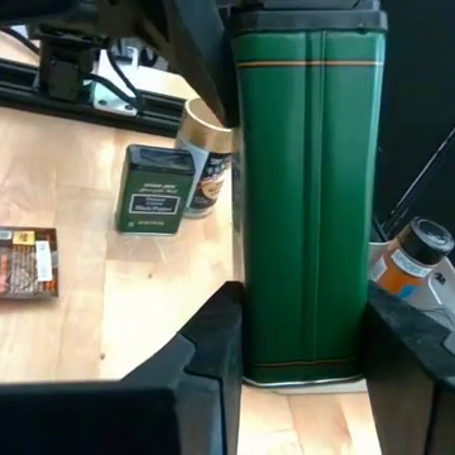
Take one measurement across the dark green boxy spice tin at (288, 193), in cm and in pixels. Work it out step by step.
Physical size ≈ 2.7 cm
Opposite edges: (240, 193), (372, 193)
Apparent size = 372 - 240 = 132 px
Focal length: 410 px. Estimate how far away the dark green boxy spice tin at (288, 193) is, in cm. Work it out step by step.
Distance from the camera = focal length × physical size / apparent size = 410 × 2.7 / 132 = 8.4 cm
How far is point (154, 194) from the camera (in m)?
0.36
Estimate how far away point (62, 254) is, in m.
0.34
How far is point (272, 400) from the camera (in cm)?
31.8
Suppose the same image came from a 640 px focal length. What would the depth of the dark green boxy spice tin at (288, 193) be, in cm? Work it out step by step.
Distance from the camera = focal length × physical size / apparent size = 640 × 2.7 / 132 = 13.1 cm
